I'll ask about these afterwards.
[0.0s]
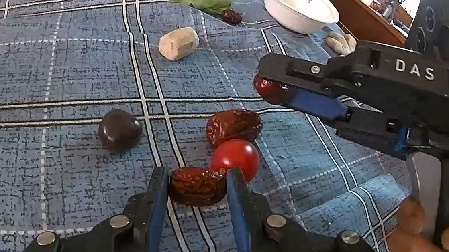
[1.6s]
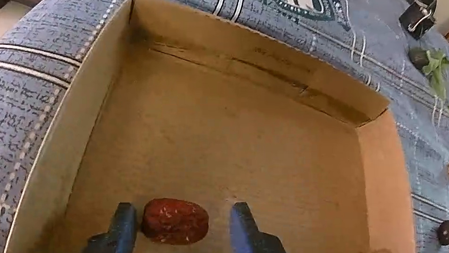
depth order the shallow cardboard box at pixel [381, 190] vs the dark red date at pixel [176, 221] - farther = The shallow cardboard box.
